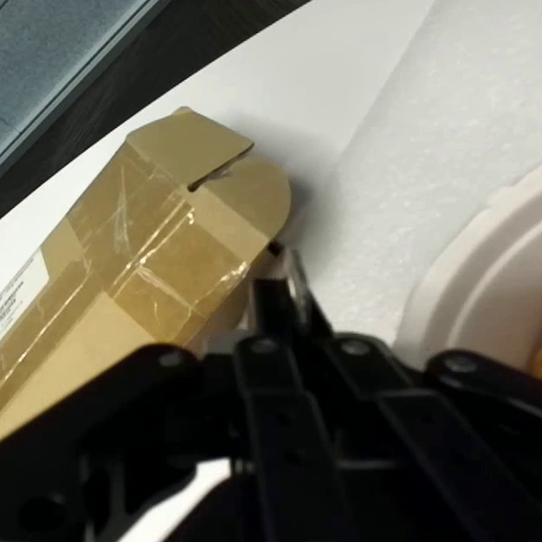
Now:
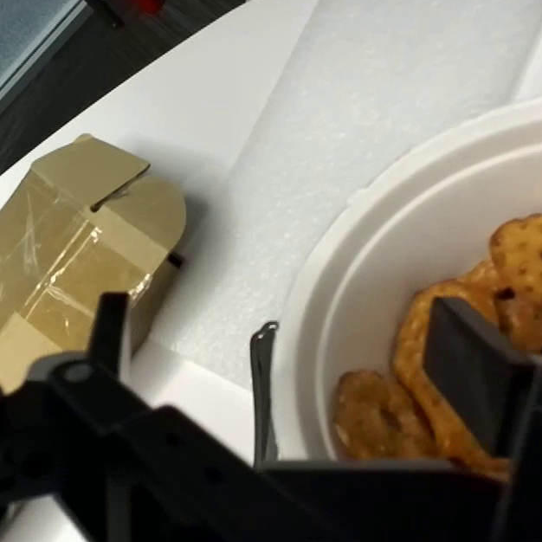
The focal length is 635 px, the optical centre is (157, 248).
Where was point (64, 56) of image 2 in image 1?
[160, 25]
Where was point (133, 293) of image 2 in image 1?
[228, 281]
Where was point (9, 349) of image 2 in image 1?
[94, 328]
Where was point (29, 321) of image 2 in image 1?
[117, 301]
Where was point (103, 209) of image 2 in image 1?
[201, 189]
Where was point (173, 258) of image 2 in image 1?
[272, 246]
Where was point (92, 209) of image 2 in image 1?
[189, 189]
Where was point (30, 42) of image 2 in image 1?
[127, 10]
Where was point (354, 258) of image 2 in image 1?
[490, 266]
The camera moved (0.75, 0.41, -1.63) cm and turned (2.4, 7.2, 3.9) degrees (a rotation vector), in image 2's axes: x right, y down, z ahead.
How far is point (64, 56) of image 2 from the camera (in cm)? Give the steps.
Match in image 1: (160, 25)
Lens distortion: small
Without the rotation = (160, 25) rotated by (-2.4, -7.2, -3.9) degrees = (66, 56)
Parallax in x = 66 − 64 = 2 px, too small to triangulate
Estimated depth ≈ 235.4 cm
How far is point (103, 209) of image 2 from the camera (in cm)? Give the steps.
Match in image 1: (201, 189)
Lens distortion: small
Without the rotation = (201, 189) rotated by (-2.4, -7.2, -3.9) degrees = (118, 216)
Parallax in x = 118 − 103 = 15 px
Pixels from centre = 118 − 157 = -39 px
Depth = (focal length × move right − pixels from centre × move ahead) ÷ parallax = (635 × 0.75 − (-39) × (-1.63)) ÷ 15 = (476.25 − 63.57) ÷ 15 = 412.68 ÷ 15 = 27.5 cm
